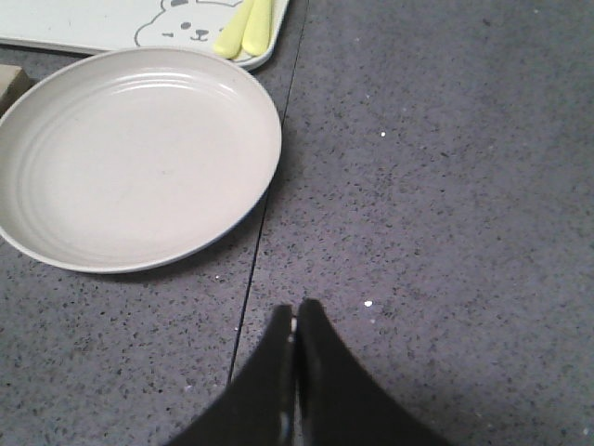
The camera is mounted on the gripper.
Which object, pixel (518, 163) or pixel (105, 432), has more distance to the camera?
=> Pixel (518, 163) is the more distant one.
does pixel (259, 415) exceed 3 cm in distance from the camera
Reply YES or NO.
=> YES.
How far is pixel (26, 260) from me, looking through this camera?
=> Somewhere near 29.1 cm.
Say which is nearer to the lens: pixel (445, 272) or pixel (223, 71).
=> Looks like pixel (445, 272).
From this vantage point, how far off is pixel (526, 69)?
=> Somewhere near 37.9 cm.
